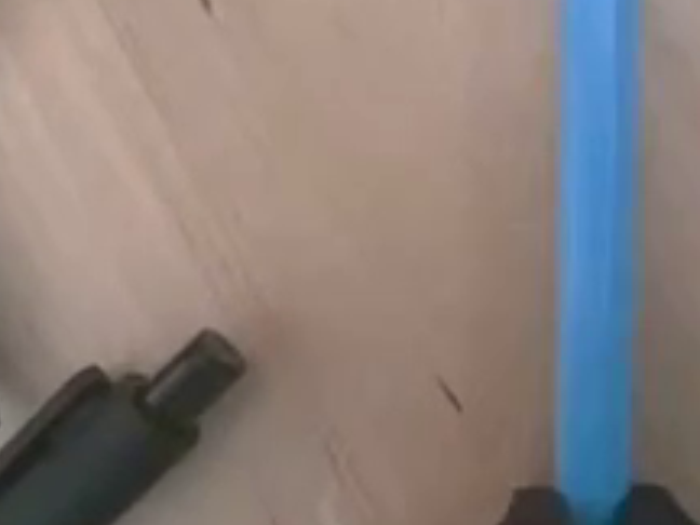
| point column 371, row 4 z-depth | 9.0 centimeters |
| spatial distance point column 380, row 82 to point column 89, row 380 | 3.5 centimeters |
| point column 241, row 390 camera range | 9.6 centimeters |
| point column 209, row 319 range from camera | 9.6 centimeters |
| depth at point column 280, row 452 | 9.6 centimeters |
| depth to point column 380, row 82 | 9.1 centimeters |
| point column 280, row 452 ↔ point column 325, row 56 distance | 3.5 centimeters |
